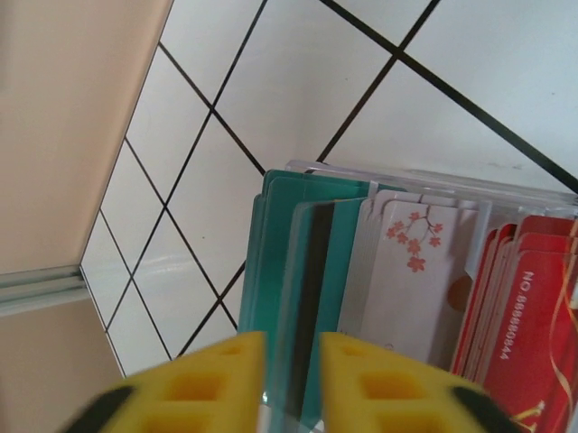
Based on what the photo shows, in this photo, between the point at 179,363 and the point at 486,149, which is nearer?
the point at 179,363

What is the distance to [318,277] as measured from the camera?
11.8 centimetres

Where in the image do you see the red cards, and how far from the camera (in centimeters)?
(533, 306), 9.9 centimeters

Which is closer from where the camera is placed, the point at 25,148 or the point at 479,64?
the point at 479,64

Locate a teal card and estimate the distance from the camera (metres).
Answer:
(304,298), 0.118 metres

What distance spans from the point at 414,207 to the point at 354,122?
0.087m

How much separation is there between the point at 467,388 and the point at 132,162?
34.6cm

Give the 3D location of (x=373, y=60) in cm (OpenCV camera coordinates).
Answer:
(4.3, -7.8, 17.6)

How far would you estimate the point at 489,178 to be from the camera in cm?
14.5

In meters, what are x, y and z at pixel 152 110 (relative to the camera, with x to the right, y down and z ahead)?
(-0.120, -0.096, 0.315)

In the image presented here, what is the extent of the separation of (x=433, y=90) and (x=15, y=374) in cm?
50.6

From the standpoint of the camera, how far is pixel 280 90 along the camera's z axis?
0.216 metres

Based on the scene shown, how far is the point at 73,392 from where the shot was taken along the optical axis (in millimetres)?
415

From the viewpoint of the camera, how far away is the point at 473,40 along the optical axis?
0.146m

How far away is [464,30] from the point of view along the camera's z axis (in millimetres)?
148

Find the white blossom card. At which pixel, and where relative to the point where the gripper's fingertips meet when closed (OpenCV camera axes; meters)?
(407,271), offset (0.037, -0.017, 0.020)

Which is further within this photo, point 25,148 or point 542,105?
point 25,148

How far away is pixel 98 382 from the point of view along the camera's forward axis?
0.432m

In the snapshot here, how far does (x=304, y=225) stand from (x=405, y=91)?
0.312 feet

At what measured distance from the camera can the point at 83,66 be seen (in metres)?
0.318
